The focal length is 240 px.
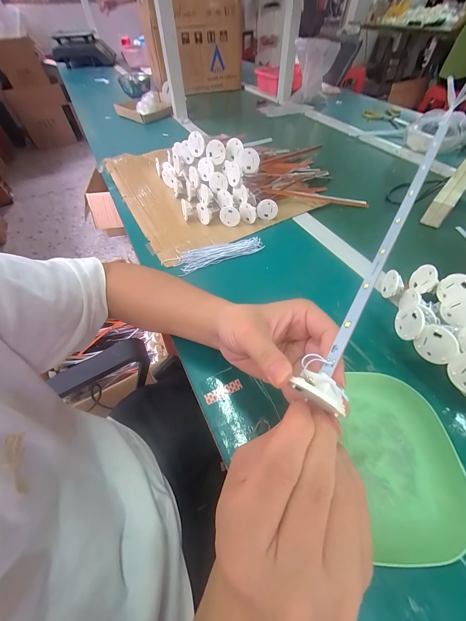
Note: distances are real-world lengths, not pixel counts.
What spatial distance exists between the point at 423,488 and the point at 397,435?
0.04m

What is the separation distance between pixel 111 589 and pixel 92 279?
0.33 metres

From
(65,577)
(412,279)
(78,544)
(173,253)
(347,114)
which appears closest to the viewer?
(65,577)

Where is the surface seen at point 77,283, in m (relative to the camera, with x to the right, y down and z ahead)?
(-0.184, -0.033, 0.280)

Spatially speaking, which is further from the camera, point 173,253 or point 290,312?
point 173,253

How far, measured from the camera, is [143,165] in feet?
2.03

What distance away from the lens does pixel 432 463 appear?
0.22m

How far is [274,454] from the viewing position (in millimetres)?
116

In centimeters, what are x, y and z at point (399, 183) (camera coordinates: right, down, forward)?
(40.0, -30.7, 56.4)

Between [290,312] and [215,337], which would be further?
[215,337]

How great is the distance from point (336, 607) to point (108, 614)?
0.897ft

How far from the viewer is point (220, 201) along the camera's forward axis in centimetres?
45.9

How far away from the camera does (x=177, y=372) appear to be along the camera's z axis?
1.750ft

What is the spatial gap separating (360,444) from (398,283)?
215mm

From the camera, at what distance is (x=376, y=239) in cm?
54.7

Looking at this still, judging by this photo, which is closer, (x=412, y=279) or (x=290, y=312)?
(x=290, y=312)

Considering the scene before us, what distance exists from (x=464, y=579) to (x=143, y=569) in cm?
31.1

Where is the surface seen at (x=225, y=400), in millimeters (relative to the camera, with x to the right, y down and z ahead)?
(-9, 102, 271)

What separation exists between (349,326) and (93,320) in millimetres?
298

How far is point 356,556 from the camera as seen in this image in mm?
111

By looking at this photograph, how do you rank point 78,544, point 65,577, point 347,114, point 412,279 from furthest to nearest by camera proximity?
1. point 347,114
2. point 412,279
3. point 78,544
4. point 65,577

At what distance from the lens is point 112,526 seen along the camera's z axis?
0.29 metres

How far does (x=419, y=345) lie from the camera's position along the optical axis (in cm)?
25.1
